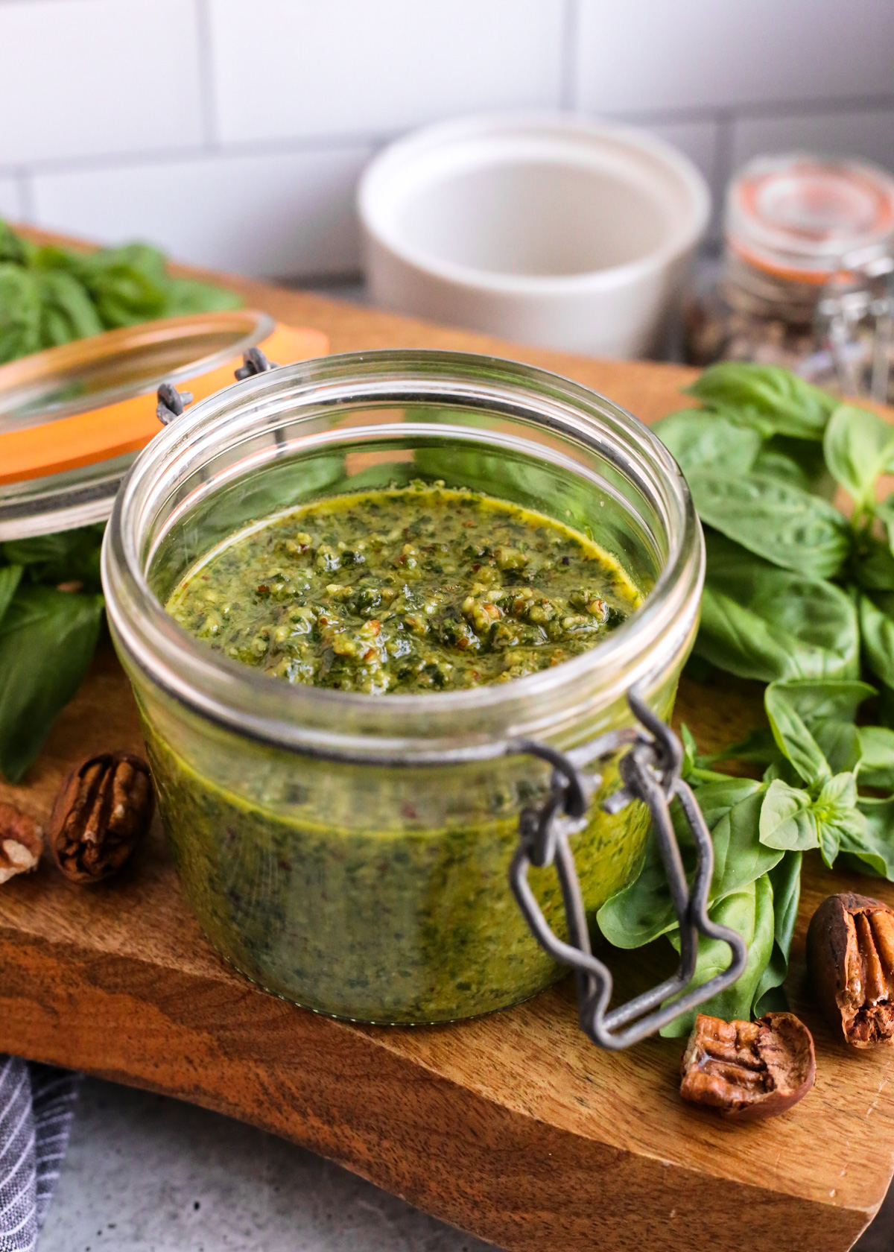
[INFO] viewer distance to the glass jar located at (388, 778): 0.328 m
[INFO] distance camera to the metal wire clamp located at (555, 850): 0.317 m
[INFO] distance between the pecan nut located at (748, 1066) and the metal wire clamp located at (555, 850): 0.069 m
